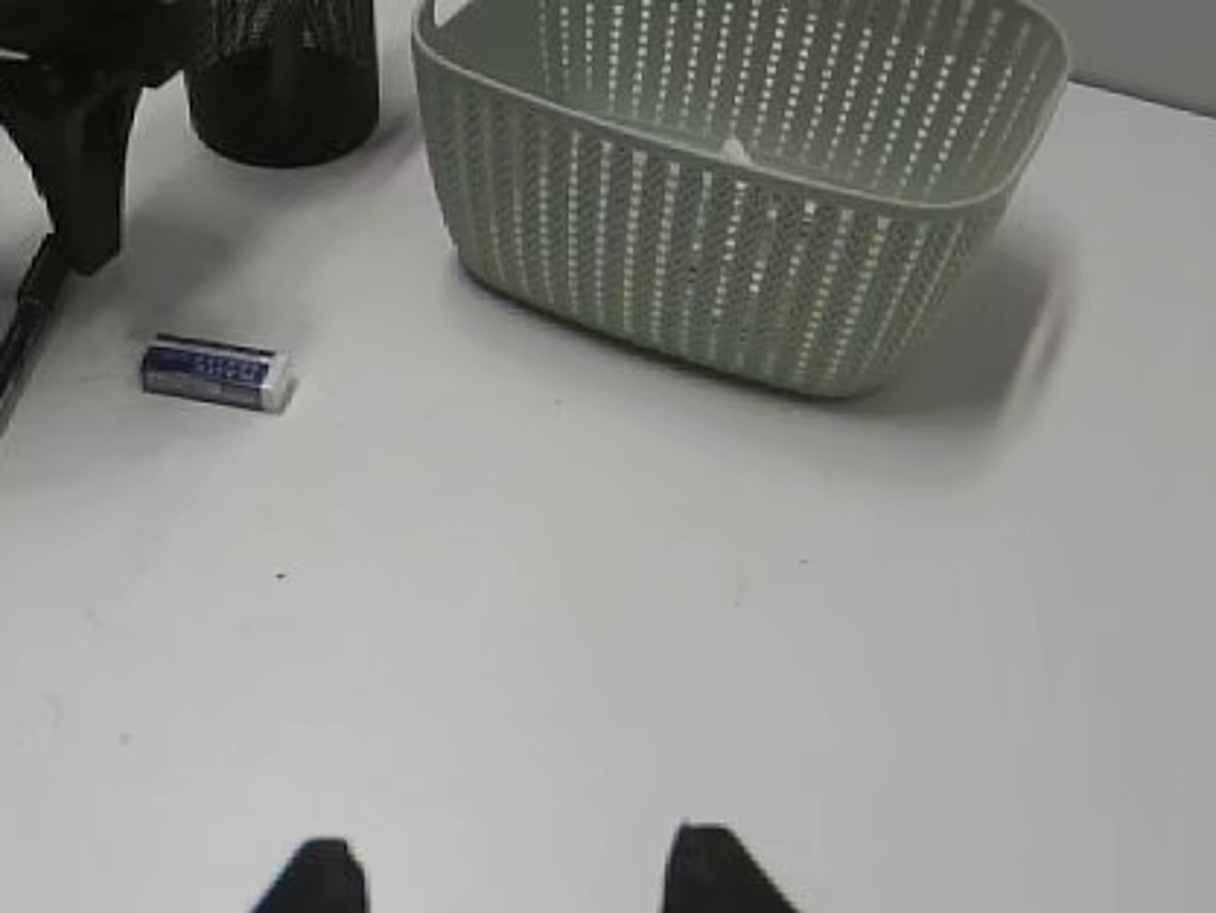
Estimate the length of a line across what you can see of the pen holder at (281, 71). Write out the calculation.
Actual span ≈ 7.4 cm
Edges: (188, 84), (377, 84)
Span in pixels = 377 − 188 = 189 px
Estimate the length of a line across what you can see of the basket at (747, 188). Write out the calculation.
Actual span ≈ 19.0 cm
Edges: (438, 198), (1007, 198)
Span in pixels = 1007 − 438 = 569 px
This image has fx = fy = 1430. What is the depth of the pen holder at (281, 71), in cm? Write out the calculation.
Depth = focal length × actual span ÷ span in pixels = 1430 × 7.4 ÷ 189 = 56.0 cm
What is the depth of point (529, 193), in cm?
47.3
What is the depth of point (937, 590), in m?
0.447
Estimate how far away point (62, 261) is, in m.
0.517
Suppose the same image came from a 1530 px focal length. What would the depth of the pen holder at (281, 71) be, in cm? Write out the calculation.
Depth = focal length × actual span ÷ span in pixels = 1530 × 7.4 ÷ 189 = 59.9 cm
